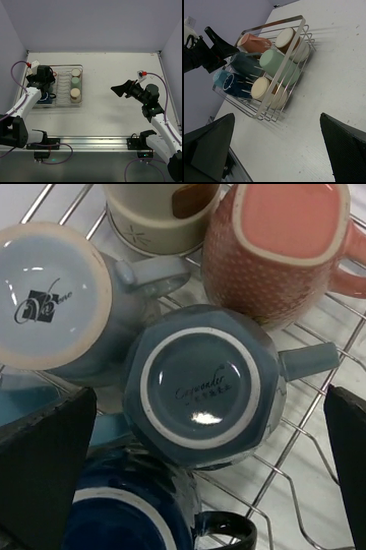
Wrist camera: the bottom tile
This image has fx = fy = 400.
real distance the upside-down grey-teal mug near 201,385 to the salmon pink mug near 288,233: 8 cm
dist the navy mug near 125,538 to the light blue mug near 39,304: 11 cm
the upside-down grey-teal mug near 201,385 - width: 7 cm
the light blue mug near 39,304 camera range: 18 cm
